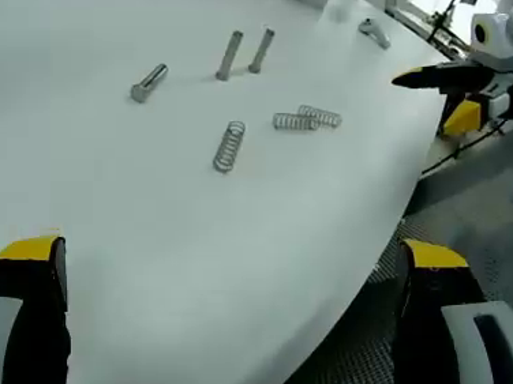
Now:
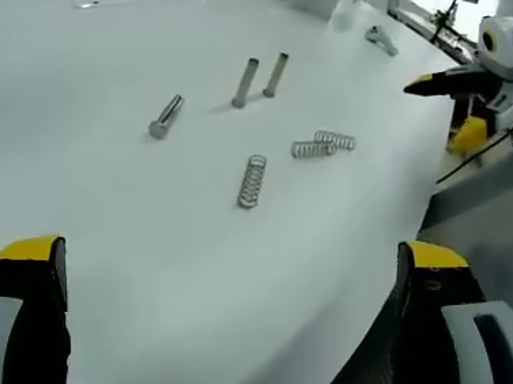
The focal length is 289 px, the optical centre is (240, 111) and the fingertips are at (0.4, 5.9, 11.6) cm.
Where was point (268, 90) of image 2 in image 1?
[253, 66]
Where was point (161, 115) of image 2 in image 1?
[144, 79]
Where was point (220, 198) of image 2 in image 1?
[196, 159]
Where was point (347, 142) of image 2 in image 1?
[331, 118]
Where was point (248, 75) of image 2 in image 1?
[232, 48]
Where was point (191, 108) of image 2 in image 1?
[174, 77]
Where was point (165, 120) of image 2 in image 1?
[148, 85]
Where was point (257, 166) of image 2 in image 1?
[235, 132]
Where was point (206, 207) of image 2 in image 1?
[182, 168]
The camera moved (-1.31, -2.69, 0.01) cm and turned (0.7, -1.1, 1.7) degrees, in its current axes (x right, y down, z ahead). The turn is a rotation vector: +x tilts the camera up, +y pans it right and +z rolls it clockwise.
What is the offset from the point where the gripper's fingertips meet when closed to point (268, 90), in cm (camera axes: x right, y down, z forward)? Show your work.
Match in image 1: (253, 66)
Lens distortion: small
With the camera's turn undone = (253, 66) rotated by (-0.7, 1.1, -1.7) degrees = (257, 69)
Shift in y = 69 - 90 = -21 px
Pixels from centre = 69 - 111 = -42 px
Depth = (focal length * move down - pixels from centre * move ahead) / shift = (289 * (-2.69) - (-42) * 0.01) / (-21) = (-777.41 - (-0.42)) / (-21) = -776.99 / (-21) = 37.0 cm
Right of the camera = (x - centre x) * depth / focal length = (268 - 240) * 37.0 / 289 = 3.6 cm
Down from the camera = (y - centre y) * depth / focal length = (90 - 111) * 37.0 / 289 = -2.7 cm
Offset = (right, down, depth) - fingertips = (3.6, -2.7, 37.0) - (0.4, 5.9, 11.6) = (3.2, -8.6, 25.4) cm
Is that point where the fingertips would close? no
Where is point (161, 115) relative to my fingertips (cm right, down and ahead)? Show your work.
Match in image 1: (144, 79)
Lens distortion: small
With the camera's turn undone = (144, 79) rotated by (-0.7, 1.1, -1.7) degrees = (149, 86)
Shift in y = 86 - 115 = -29 px
Pixels from centre = 86 - 111 = -25 px
Depth = (focal length * move down - pixels from centre * move ahead) / shift = (289 * (-2.69) - (-25) * 0.01) / (-29) = (-777.41 - (-0.25)) / (-29) = -777.16 / (-29) = 26.8 cm
Right of the camera: about -7.5 cm
Down from the camera: about 0.4 cm
Offset = (right, down, depth) - fingertips = (-7.5, 0.4, 26.8) - (0.4, 5.9, 11.6) = (-7.9, -5.5, 15.2) cm
Is that point where the fingertips would close? no
